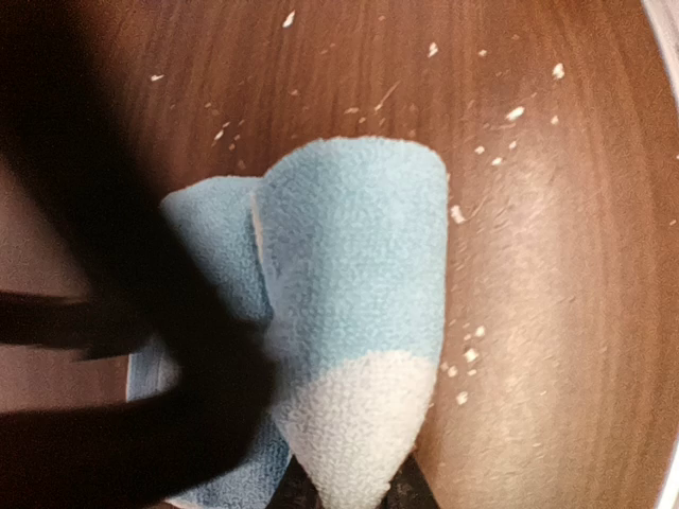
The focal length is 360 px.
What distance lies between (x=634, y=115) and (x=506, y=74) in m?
0.061

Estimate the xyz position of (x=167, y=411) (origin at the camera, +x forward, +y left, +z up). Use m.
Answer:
(0.116, 0.069, -0.056)

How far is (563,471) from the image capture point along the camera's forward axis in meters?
0.103

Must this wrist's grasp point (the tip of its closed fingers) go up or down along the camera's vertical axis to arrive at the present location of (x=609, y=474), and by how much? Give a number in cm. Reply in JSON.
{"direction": "down", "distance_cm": 3.1}

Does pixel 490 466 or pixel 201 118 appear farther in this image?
pixel 201 118

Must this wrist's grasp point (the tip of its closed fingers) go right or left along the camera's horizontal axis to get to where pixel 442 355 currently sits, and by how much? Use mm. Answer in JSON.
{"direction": "right", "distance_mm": 30}

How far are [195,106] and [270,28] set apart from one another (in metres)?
0.048

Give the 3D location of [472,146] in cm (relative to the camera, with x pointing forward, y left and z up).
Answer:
(11.6, -4.4, 4.2)

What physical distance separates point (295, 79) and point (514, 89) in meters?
0.085

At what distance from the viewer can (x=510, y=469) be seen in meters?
0.106

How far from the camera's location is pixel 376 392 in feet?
0.229

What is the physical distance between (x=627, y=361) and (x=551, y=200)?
0.223 ft

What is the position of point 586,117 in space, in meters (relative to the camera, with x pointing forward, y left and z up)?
(0.111, -0.094, 0.058)

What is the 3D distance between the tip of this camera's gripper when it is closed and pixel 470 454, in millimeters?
47

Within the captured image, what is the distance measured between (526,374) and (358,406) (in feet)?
0.235

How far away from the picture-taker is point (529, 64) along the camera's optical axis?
0.115 metres

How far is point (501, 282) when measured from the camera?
0.112m

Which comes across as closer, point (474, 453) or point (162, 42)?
point (474, 453)

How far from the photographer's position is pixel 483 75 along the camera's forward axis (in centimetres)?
11.8

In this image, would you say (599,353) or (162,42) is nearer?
(599,353)

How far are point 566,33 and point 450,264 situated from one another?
119mm

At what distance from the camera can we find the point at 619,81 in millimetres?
110

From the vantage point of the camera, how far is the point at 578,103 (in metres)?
0.112

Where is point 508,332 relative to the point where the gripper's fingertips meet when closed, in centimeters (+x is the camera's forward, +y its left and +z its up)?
(1.7, -5.3, 3.0)

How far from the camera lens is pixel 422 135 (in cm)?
11.9
